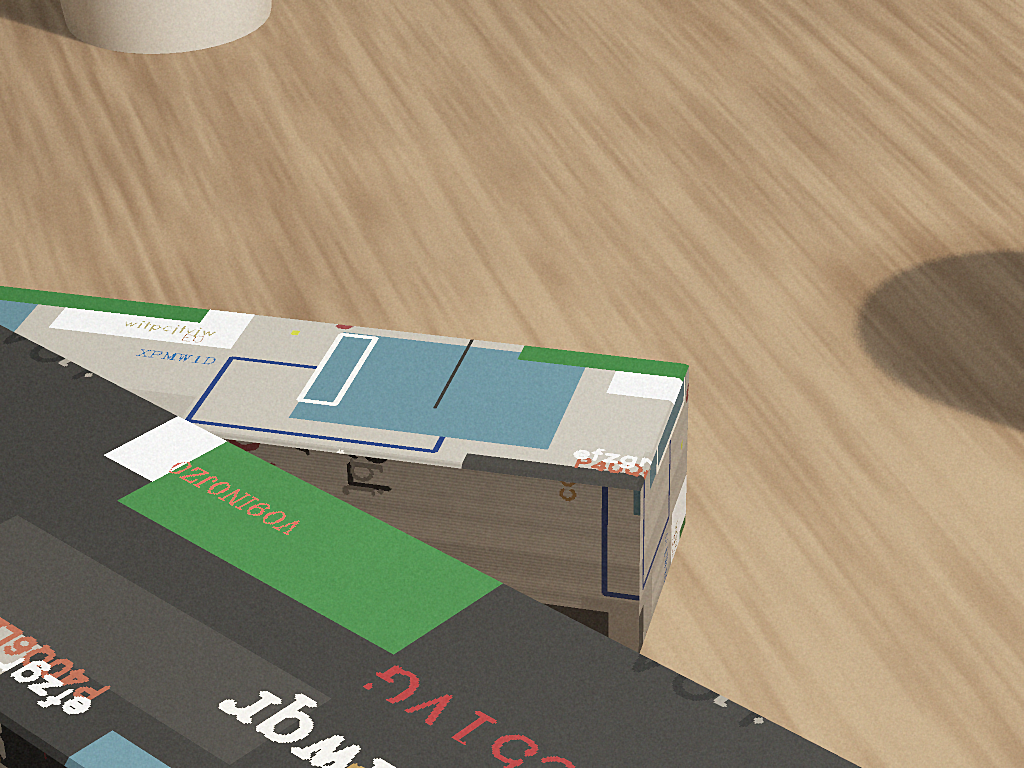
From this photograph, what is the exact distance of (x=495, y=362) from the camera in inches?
18.49

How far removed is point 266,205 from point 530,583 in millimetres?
197

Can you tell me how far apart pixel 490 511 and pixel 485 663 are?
0.449 ft

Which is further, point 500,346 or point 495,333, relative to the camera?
point 495,333

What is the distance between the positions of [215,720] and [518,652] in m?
0.039

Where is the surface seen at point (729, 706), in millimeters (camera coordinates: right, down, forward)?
(26, 39, 298)

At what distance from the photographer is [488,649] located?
308 mm

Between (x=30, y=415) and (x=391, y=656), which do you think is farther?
(x=30, y=415)

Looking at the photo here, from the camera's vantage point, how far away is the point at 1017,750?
426mm

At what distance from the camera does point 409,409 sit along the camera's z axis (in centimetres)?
45.5

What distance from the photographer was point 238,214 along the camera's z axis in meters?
0.611

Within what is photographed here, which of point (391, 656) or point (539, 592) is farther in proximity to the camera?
point (539, 592)

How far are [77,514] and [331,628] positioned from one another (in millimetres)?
46

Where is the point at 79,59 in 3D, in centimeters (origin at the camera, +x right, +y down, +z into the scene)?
(-12.3, -9.2, 69.7)

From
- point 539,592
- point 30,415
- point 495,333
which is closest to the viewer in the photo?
point 30,415

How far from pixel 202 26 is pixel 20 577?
39.6 centimetres

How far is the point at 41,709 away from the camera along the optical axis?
11.79 inches

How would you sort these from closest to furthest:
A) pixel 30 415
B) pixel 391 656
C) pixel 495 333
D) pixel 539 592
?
pixel 391 656
pixel 30 415
pixel 539 592
pixel 495 333

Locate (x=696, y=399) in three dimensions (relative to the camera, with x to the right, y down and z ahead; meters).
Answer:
(0.040, 0.003, 0.530)

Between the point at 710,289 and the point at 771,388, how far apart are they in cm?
4.7

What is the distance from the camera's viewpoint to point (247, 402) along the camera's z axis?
1.504 ft

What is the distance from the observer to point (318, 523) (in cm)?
33.3

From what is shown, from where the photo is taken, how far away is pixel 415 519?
447 mm
